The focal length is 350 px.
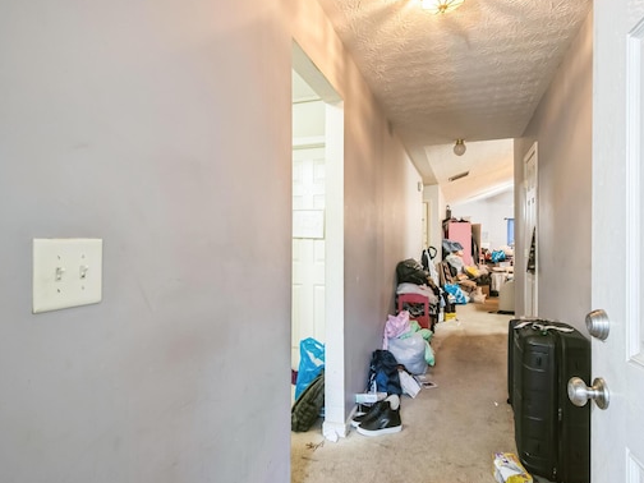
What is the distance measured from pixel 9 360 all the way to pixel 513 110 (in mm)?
3626

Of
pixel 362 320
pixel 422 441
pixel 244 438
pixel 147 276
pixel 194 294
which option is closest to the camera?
pixel 147 276

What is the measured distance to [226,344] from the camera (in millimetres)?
1104

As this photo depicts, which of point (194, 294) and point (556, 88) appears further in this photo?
point (556, 88)

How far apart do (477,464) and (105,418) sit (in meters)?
1.93

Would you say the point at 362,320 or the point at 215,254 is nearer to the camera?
the point at 215,254

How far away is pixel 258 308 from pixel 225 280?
24cm

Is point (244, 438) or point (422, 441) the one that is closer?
point (244, 438)

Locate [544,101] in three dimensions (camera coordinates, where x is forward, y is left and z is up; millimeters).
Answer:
(2714, -1776, 1106)

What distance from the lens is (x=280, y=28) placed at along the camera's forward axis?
4.65 ft

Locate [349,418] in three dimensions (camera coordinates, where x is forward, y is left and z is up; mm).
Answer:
(2293, -189, -1186)

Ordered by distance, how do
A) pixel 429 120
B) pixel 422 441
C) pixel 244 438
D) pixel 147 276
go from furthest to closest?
pixel 429 120 → pixel 422 441 → pixel 244 438 → pixel 147 276

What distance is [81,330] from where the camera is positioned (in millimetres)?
680

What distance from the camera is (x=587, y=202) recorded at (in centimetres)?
182

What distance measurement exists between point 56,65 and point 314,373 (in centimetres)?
233

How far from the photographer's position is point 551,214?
8.20 feet

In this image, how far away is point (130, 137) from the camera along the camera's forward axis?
780mm

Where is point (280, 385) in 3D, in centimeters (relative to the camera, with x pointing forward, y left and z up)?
(143, 17, -59)

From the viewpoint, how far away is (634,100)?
24.9 inches

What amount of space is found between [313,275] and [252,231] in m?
1.85

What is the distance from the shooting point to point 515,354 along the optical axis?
2.08m

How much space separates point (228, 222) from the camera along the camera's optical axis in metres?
1.11

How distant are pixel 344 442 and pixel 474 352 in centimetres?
242
